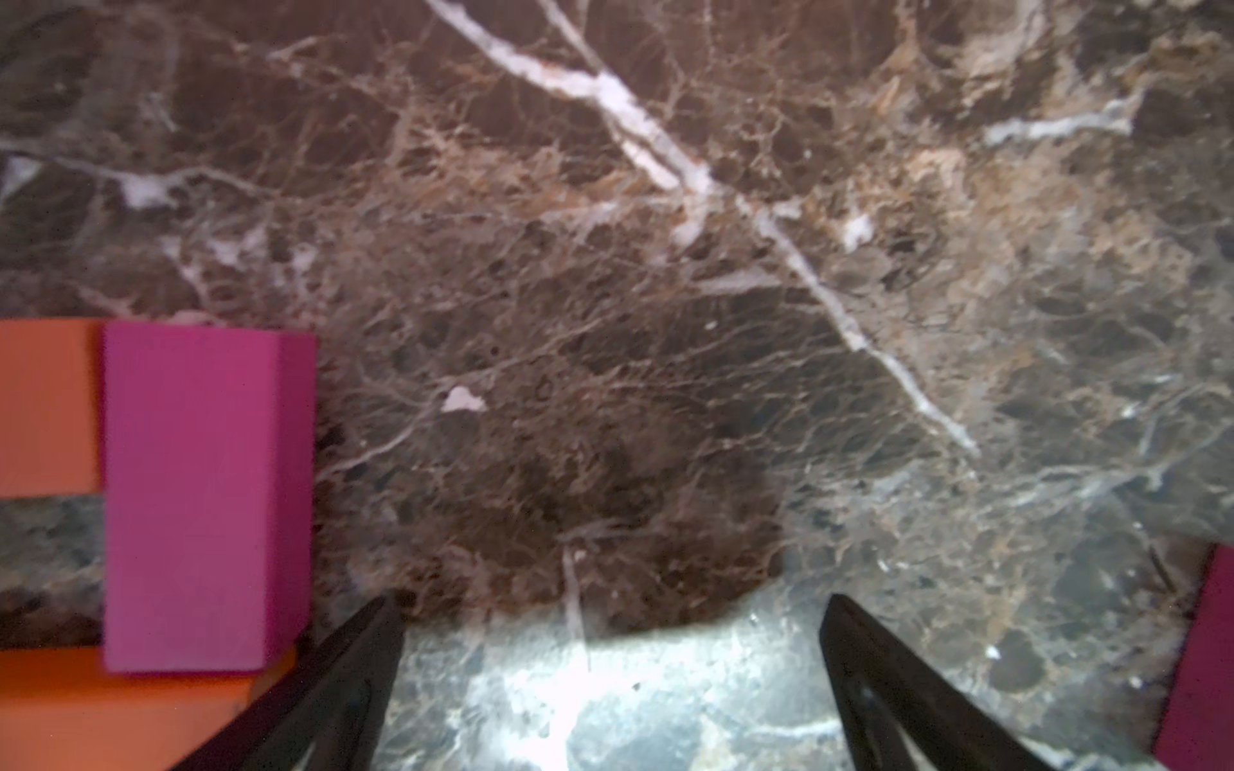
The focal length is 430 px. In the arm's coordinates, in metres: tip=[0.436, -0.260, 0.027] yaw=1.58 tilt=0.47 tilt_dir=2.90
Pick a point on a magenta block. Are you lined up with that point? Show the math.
Magenta block: pixel (194, 500)
Where the gripper would land: (602, 600)
Error right in the picture ≈ -0.077 m
Error up in the picture ≈ 0.029 m
Picture right, in the arm's axes = (cos(yaw), sin(yaw)) = (cos(1.58), sin(1.58)) = (-0.009, 1.000)
Picture up, in the arm's axes = (-sin(yaw), cos(yaw)) = (-1.000, -0.009)
Move = error right × picture right + error up × picture up = -0.077 × (-0.009, 1.000) + 0.029 × (-1.000, -0.009) = (-0.028, -0.077) m
Goal = tip + move = (0.436, -0.260) + (-0.028, -0.077) = (0.408, -0.337) m
Length of the move = √((-0.028)² + (-0.077)²) = 0.082 m
Lined up (within 0.02 m)? 0.082 ≥ 0.02, so no
